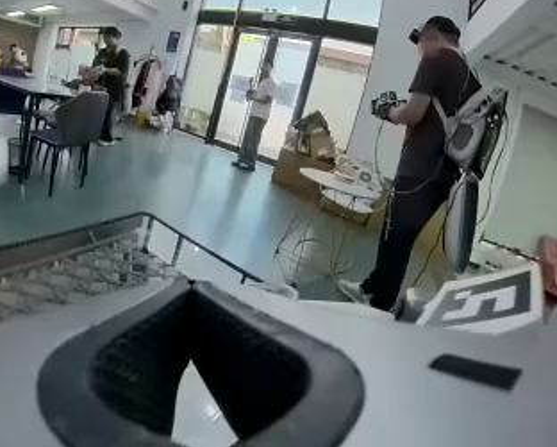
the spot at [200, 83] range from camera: 462.0 centimeters
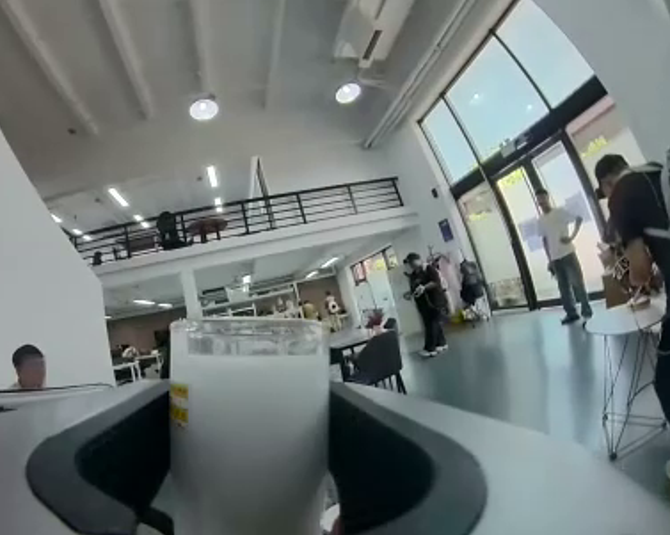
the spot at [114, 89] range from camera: 327.8 centimeters
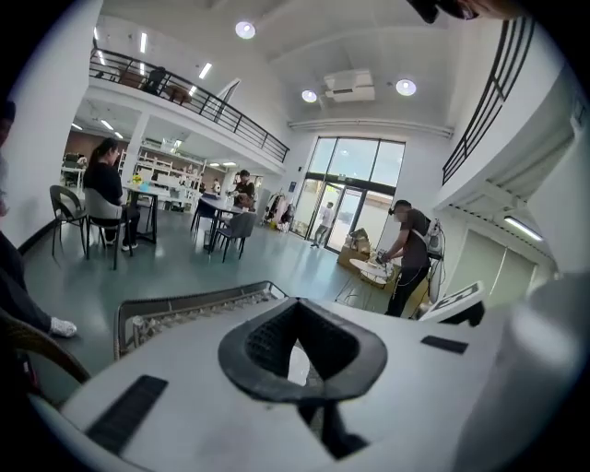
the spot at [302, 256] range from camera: 334.3 centimeters
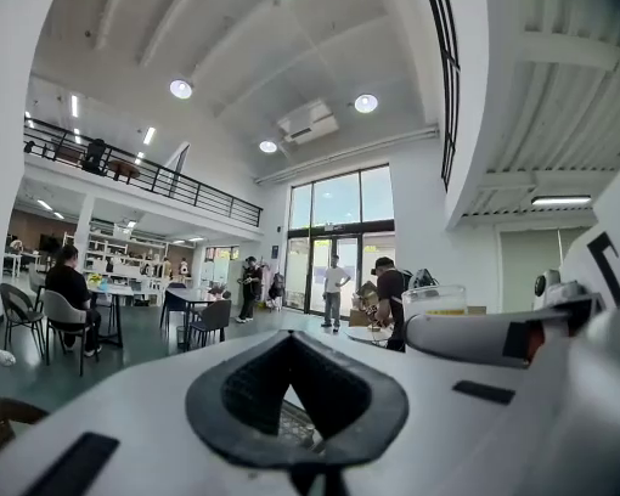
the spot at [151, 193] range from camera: 313.9 centimeters
